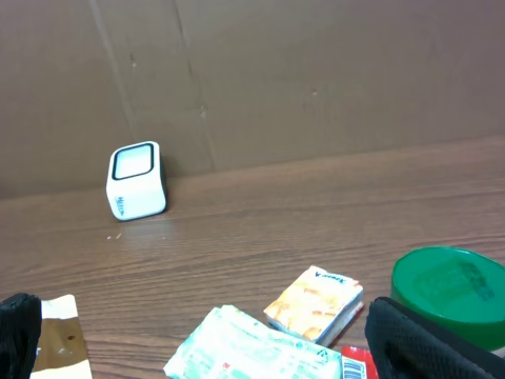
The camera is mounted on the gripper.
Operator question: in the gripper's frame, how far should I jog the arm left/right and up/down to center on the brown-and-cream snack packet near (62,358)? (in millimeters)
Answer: Left 137 millimeters, down 210 millimeters.
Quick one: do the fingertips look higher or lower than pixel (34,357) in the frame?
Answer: Higher.
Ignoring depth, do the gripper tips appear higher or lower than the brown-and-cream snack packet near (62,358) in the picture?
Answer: Higher.
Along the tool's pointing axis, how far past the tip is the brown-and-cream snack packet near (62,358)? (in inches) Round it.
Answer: About 6 inches.
